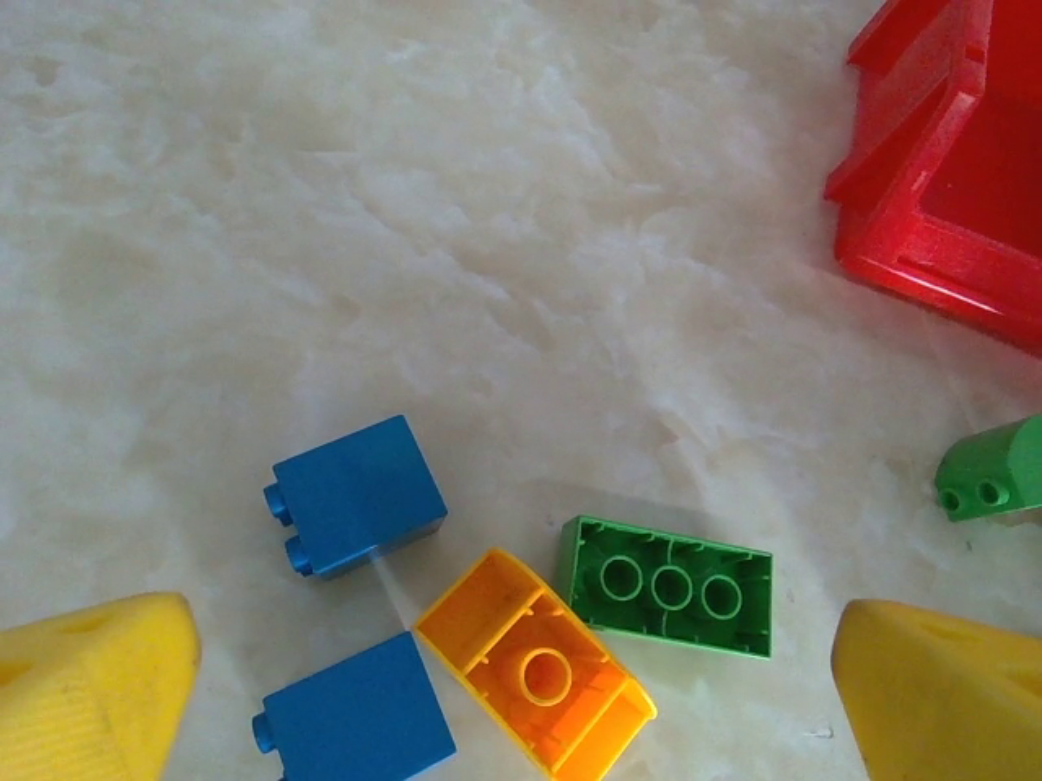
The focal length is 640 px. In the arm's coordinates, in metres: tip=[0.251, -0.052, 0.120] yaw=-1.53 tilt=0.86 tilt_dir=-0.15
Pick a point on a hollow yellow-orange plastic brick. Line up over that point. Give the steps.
Hollow yellow-orange plastic brick: at (500, 630)
Going straight down, the gripper lands at: (448, 637)
Error right in the image ~ 0.012 m
Error up in the image ~ 0.002 m
Image right, in the arm's axes = (cos(yaw), sin(yaw)) = (cos(-1.53), sin(-1.53)) = (0.041, -0.999)
Image up, in the arm's axes = (-sin(yaw), cos(yaw)) = (0.999, 0.041)
Move = error right * image right + error up * image up = 0.012 * (0.041, -0.999) + 0.002 * (0.999, 0.041) = (0.002, -0.012) m
New position = tip + move = (0.251, -0.052) + (0.002, -0.012) = (0.253, -0.064) m
Length of the move = sqrt(0.002**2 + (-0.012)**2) = 0.012 m
Lined up before moving (within 0.02 m)? 0.012 < 0.02, so yes
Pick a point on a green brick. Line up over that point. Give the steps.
Green brick: at (639, 581)
Going straight down, the gripper lands at: (448, 637)
Error right in the image ~ 0.058 m
Error up in the image ~ 0.017 m
Image right, in the arm's axes = (cos(yaw), sin(yaw)) = (cos(-1.53), sin(-1.53)) = (0.041, -0.999)
Image up, in the arm's axes = (-sin(yaw), cos(yaw)) = (0.999, 0.041)
Move = error right * image right + error up * image up = 0.058 * (0.041, -0.999) + 0.017 * (0.999, 0.041) = (0.019, -0.057) m
New position = tip + move = (0.251, -0.052) + (0.019, -0.057) = (0.270, -0.109) m
Length of the move = sqrt(0.019**2 + (-0.057)**2) = 0.060 m
Lined up before moving (within 0.02 m)? 0.060 >= 0.02, so no
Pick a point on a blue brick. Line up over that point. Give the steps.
Blue brick: at (360, 495)
Going straight down, the gripper lands at: (448, 637)
Error right in the image ~ -0.025 m
Error up in the image ~ 0.036 m
Image right, in the arm's axes = (cos(yaw), sin(yaw)) = (cos(-1.53), sin(-1.53)) = (0.041, -0.999)
Image up, in the arm's axes = (-sin(yaw), cos(yaw)) = (0.999, 0.041)
Move = error right * image right + error up * image up = -0.025 * (0.041, -0.999) + 0.036 * (0.999, 0.041) = (0.035, 0.026) m
New position = tip + move = (0.251, -0.052) + (0.035, 0.026) = (0.286, -0.026) m
Length of the move = sqrt(0.035**2 + 0.026**2) = 0.044 m
Lined up before moving (within 0.02 m)? 0.044 >= 0.02, so no
